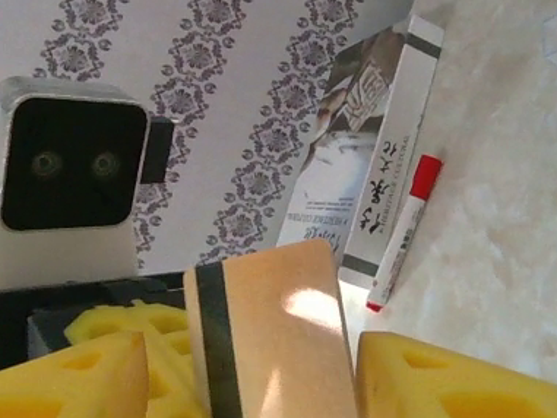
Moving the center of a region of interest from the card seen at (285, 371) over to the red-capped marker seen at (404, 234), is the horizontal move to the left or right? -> right
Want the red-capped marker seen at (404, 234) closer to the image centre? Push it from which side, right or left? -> right
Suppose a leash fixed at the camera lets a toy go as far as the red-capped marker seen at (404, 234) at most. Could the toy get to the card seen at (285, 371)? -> yes
